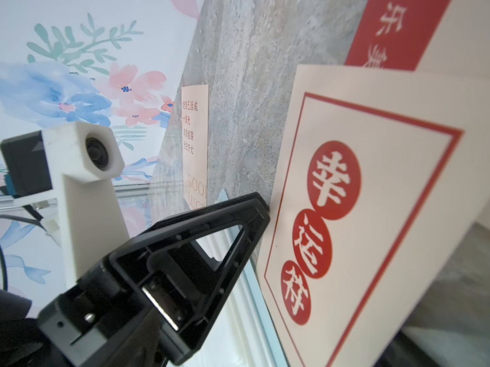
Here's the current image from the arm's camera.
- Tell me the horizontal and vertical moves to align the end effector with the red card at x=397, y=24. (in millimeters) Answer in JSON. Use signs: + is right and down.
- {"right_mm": 47, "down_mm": -104}
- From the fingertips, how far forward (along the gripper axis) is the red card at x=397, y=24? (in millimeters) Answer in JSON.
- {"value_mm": 32}
